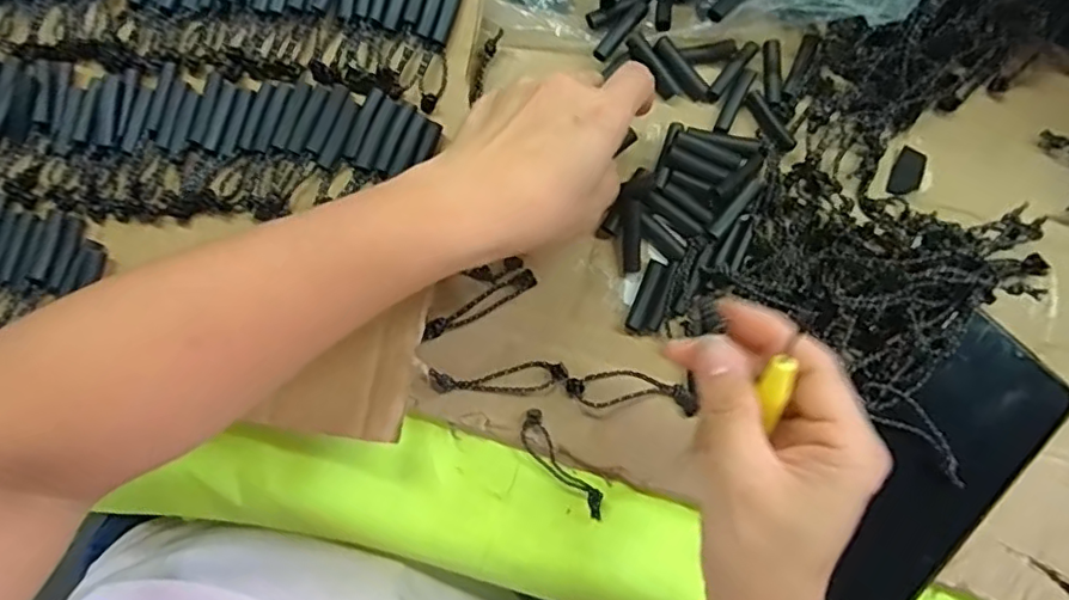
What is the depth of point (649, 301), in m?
0.343
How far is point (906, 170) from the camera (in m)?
0.356
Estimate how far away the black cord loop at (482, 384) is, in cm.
34.2
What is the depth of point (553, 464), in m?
0.340
